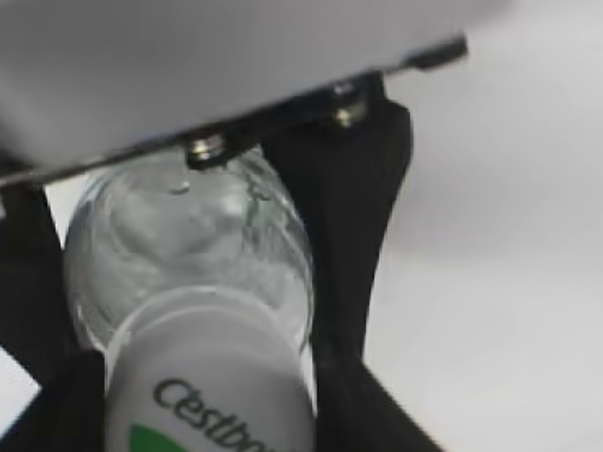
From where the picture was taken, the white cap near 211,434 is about 11.2 cm away.
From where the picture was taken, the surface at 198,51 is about 8.0 cm away.
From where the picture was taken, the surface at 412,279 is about 30.4 cm away.
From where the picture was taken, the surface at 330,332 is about 18.0 cm away.
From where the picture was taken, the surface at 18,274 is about 15.2 cm away.
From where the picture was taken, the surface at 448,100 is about 28.7 cm away.
